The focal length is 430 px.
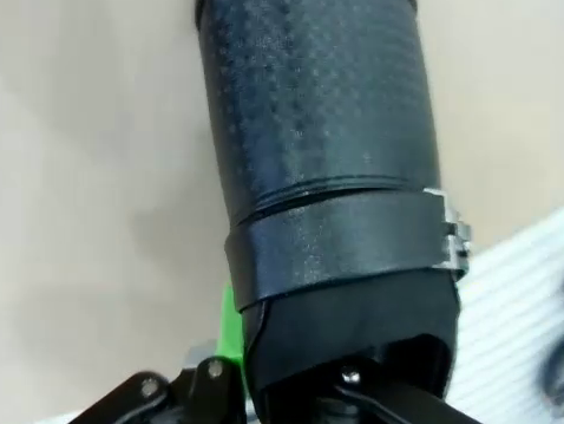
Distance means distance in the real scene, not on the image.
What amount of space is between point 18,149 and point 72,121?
3.9cm

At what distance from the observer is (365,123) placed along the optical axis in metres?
0.106

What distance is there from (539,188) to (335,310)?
23.0 centimetres

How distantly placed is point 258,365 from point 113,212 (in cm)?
15.9

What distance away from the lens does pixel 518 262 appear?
1.457 ft

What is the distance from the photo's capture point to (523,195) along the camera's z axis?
25.6 centimetres

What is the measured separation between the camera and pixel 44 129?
0.679 ft

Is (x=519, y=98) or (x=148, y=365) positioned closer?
(x=519, y=98)

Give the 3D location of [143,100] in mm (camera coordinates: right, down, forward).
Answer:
(-72, -58, 209)

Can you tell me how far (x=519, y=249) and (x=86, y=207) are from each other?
0.440m

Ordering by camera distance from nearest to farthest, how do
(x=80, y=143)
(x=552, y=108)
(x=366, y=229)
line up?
(x=366, y=229), (x=80, y=143), (x=552, y=108)

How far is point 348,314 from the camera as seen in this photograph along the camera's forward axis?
0.099 metres

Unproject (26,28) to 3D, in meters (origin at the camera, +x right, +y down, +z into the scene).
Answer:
(-0.136, -0.098, 0.185)

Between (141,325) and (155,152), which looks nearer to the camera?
(155,152)

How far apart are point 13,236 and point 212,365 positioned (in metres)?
0.188

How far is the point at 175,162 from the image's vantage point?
223mm

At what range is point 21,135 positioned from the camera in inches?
8.10

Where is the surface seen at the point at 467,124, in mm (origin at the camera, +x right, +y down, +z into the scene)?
(111, -50, 234)

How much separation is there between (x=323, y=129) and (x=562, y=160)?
23.6 centimetres

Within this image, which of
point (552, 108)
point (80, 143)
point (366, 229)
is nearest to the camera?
point (366, 229)

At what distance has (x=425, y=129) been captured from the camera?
118mm

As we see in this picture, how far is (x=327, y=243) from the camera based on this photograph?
0.328ft

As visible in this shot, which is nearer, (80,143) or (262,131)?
(262,131)
